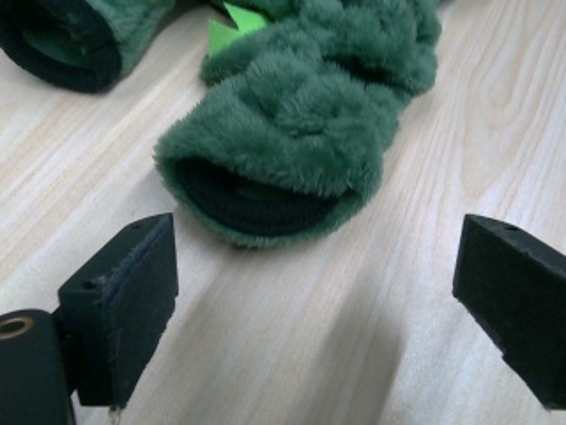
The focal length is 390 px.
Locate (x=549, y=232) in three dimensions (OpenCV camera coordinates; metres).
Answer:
(0.099, 0.008, 0.141)

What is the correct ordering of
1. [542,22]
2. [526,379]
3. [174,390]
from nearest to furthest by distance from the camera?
[526,379]
[174,390]
[542,22]

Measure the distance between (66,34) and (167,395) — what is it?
0.443 ft

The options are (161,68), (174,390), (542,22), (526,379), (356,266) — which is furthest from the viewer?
(542,22)

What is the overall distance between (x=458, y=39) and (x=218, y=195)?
5.85 inches

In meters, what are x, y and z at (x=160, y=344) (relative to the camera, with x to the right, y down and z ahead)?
(-0.036, 0.038, 0.112)

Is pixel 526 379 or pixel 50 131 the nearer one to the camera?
pixel 526 379

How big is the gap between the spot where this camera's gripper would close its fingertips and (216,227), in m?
0.030

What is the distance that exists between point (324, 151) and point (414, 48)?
0.065 meters

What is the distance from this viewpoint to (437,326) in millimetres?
122

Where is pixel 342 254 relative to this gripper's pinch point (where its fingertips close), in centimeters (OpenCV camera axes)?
(1.0, 0.6, 1.6)

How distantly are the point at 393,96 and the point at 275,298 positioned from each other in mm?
84

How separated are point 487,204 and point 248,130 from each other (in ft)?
0.314

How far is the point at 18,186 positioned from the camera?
13.0 centimetres

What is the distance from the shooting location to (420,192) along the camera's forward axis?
14.4 cm

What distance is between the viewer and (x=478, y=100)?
16.8cm

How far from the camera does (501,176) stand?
15.0 cm

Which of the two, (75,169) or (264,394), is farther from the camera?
(75,169)

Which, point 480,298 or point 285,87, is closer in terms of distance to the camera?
point 480,298

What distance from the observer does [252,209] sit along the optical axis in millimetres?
114

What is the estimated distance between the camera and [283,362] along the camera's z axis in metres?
0.113

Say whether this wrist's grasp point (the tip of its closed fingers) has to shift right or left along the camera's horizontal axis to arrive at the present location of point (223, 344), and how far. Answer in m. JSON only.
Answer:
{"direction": "left", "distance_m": 0.027}

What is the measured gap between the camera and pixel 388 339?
0.119m

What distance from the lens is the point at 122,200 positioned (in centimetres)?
13.1

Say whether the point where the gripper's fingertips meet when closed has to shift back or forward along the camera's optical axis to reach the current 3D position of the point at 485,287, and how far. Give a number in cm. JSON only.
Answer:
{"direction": "back", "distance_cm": 2.9}

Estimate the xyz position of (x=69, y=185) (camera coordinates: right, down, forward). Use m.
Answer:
(-0.073, -0.009, 0.132)

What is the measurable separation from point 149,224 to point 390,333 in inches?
3.14
